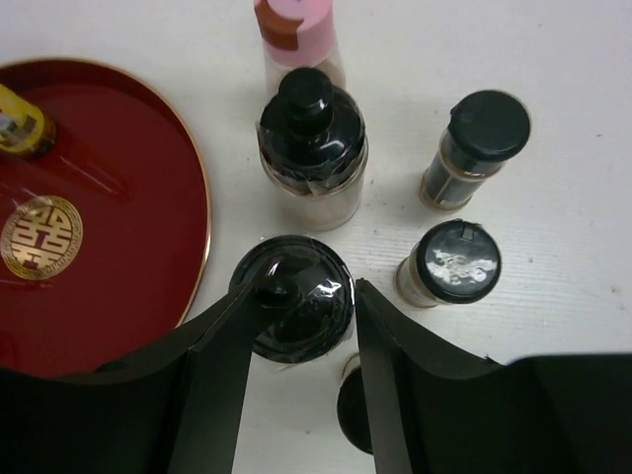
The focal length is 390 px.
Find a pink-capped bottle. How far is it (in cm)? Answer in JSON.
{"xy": [297, 29], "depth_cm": 22.0}
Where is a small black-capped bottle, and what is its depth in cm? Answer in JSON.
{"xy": [310, 128], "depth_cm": 18.5}
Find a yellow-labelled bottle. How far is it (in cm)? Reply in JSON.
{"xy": [27, 130], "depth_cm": 30.3}
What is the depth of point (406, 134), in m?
0.315
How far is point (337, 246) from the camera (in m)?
0.299
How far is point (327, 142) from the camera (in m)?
0.195
